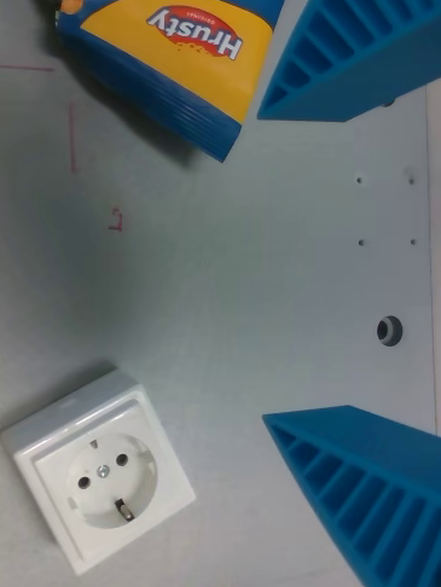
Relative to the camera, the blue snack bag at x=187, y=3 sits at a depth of 34.5 centimetres.
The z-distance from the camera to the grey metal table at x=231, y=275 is 39.1 centimetres.
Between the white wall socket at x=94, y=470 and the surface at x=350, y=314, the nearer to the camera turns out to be the white wall socket at x=94, y=470.
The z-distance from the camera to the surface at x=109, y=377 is 35.6 centimetres.
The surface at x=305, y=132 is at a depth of 40.5 centimetres.
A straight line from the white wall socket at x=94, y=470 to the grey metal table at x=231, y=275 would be 12.4 centimetres long.
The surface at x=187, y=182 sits 38.0 centimetres from the camera.
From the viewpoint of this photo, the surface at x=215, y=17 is 35.0 centimetres away.
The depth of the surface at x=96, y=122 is 36.1 centimetres.
